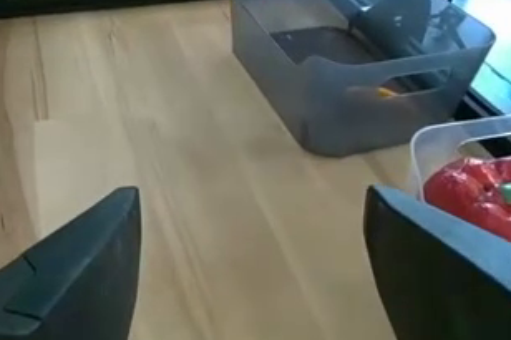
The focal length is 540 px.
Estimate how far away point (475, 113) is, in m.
0.404
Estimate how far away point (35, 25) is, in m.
0.517
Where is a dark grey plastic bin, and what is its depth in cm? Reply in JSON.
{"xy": [322, 63], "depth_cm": 33.7}
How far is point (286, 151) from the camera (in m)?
0.385
